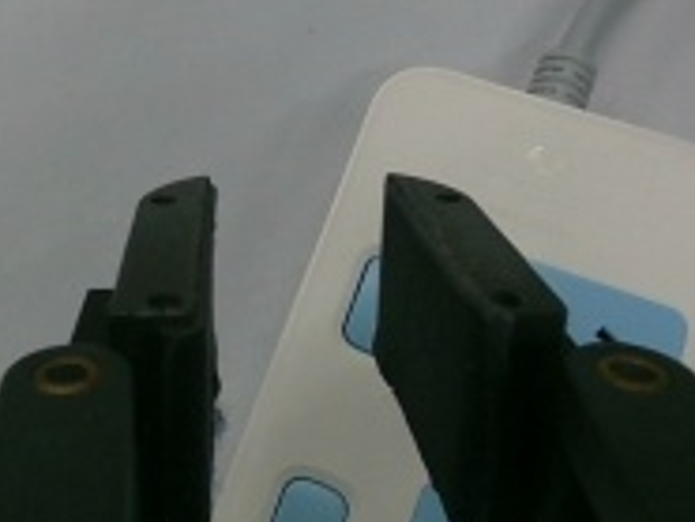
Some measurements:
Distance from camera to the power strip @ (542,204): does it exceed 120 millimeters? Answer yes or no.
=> yes
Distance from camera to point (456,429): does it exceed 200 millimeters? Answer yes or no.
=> no
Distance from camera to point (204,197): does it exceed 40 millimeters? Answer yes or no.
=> yes
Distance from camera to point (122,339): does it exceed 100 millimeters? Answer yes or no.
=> no
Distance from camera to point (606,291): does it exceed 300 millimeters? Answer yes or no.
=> no
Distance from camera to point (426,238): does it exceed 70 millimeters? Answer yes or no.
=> yes
